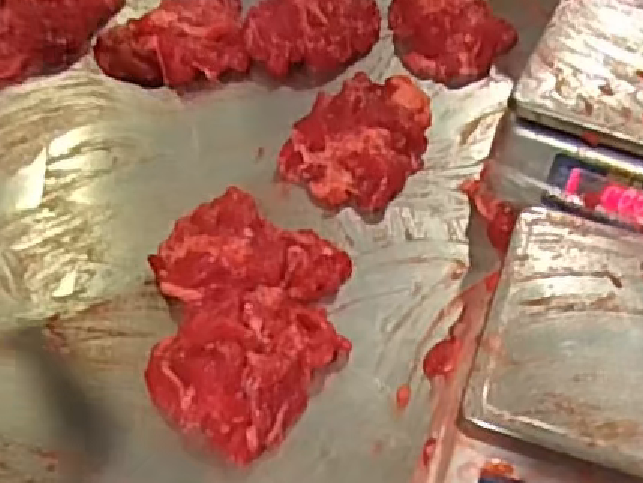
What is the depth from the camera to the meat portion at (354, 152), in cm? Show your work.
Opposite edges: (281, 147), (427, 147)
True span across the line of sight ≈ 13.9 cm
Apparent span = 427 - 281 = 146 px
Focal length ≈ 850 px
Distance from the camera = focal length × true span / apparent span = 850 × 13.9 / 146 = 80.9 cm
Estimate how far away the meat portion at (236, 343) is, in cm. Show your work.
Opposite edges: (239, 188), (239, 466)
True span across the line of sight ≈ 21.6 cm
Apparent span = 466 - 188 = 278 px
Distance from the camera = focal length × true span / apparent span = 850 × 21.6 / 278 = 66.0 cm
